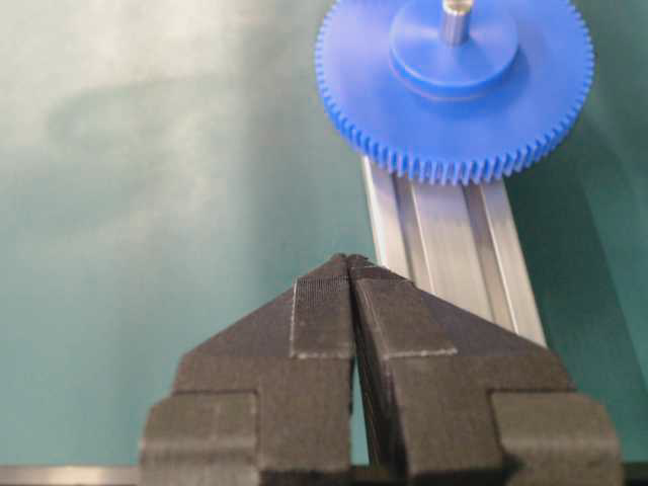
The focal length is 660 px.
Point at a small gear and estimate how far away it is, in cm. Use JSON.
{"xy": [469, 110], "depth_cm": 26.6}
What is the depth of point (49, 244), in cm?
31.8
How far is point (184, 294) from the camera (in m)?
0.302
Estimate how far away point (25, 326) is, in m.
0.302
